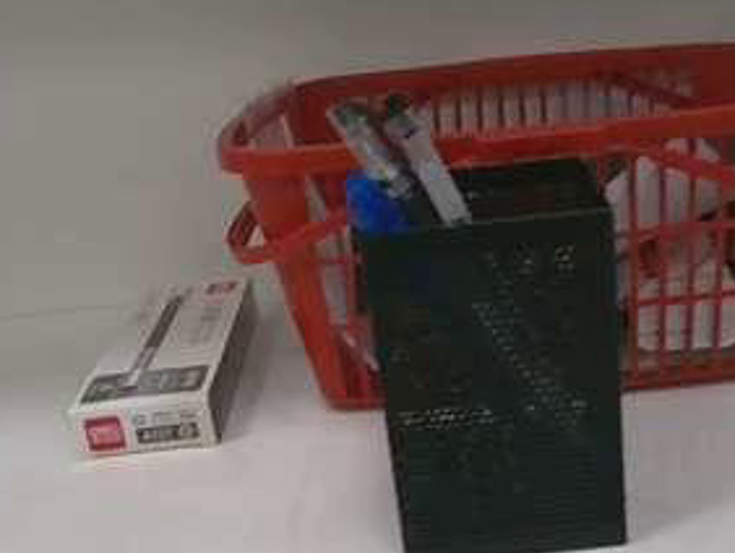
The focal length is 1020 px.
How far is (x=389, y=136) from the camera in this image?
342 millimetres

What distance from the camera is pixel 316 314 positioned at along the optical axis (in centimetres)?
40.5

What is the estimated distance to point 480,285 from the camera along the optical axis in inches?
11.24

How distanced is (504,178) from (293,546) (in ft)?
0.468

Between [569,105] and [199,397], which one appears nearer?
[199,397]

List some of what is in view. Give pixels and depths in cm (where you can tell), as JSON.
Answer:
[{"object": "red basket", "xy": [538, 142], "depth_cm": 35.2}, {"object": "black mesh pen holder", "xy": [496, 361]}]

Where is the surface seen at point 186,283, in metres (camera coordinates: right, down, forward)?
(-0.101, 0.005, 0.587)

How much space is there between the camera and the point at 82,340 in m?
0.546

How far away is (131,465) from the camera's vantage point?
0.406 m

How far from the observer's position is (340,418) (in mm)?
422

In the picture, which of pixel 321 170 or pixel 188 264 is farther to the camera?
pixel 188 264

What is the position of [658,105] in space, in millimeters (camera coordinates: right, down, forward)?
(149, -87, 517)

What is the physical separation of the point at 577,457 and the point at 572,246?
6.6 centimetres

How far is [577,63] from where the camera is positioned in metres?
0.516

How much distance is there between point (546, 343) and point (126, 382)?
209mm

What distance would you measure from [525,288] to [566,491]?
67 millimetres

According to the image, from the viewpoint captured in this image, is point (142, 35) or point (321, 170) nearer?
point (321, 170)

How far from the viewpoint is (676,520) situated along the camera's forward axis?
318 mm
